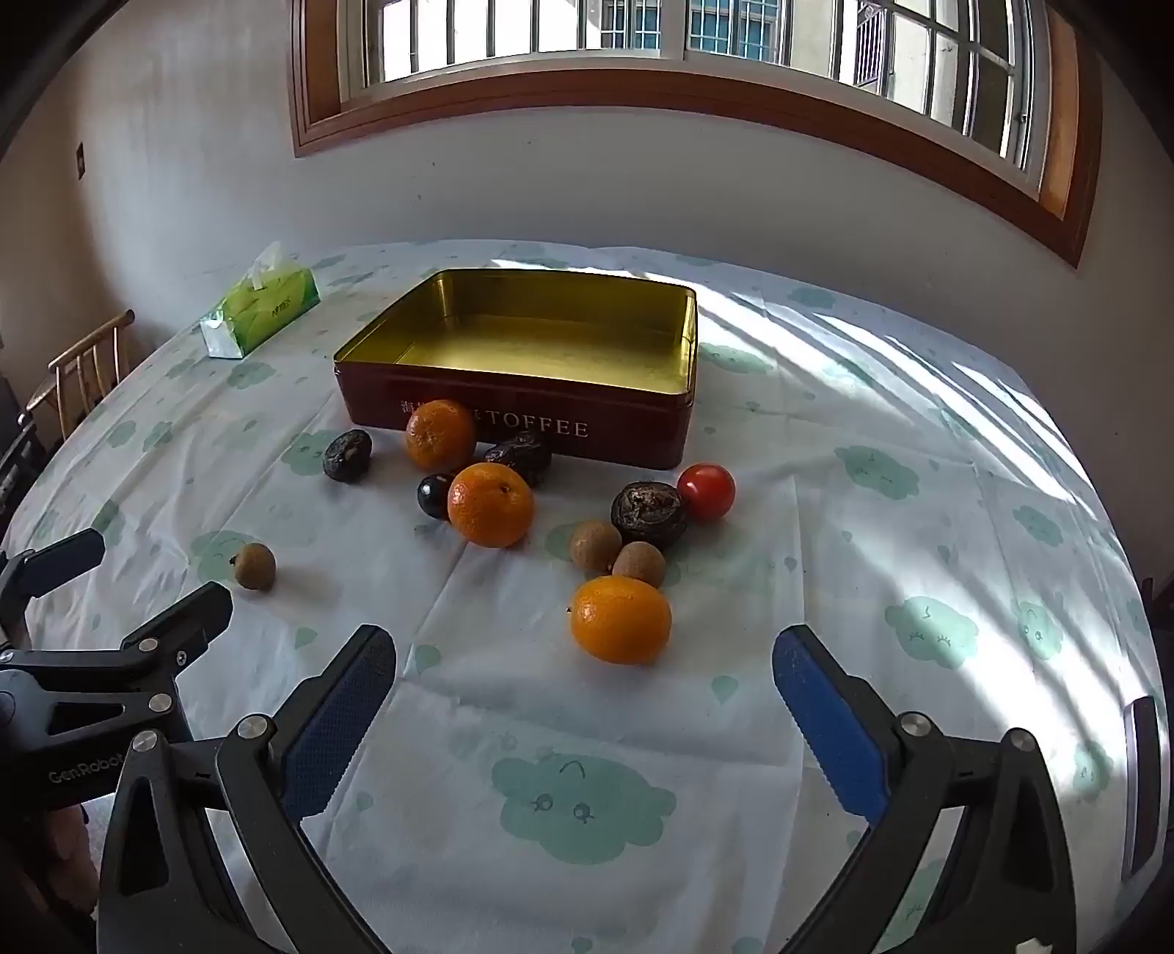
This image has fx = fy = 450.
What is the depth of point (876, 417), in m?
0.31
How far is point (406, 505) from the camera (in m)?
0.24
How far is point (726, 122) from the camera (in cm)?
46.5
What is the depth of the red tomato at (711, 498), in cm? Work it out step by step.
Physical size ≈ 2.9 cm
Opposite edges: (696, 465), (720, 517)
Apparent size = sqrt((720 - 696)^2 + (517 - 465)^2) = 57 px
Depth = focal length * physical size / apparent size = 450 * 2.9 / 57 = 22.9 cm
